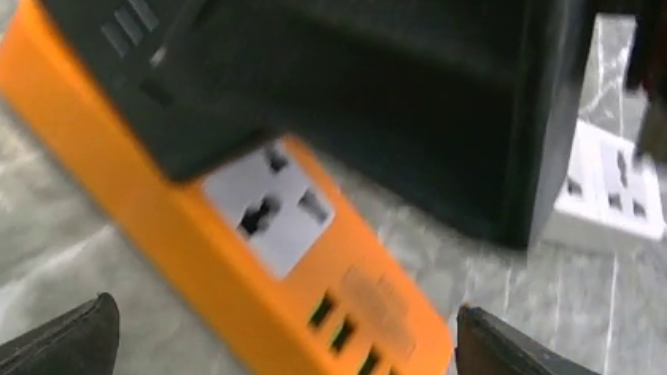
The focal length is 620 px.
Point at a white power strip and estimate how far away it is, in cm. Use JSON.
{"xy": [609, 213], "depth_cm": 27.8}
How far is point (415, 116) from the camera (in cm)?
9.2
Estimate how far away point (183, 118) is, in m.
0.135
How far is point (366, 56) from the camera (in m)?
0.092
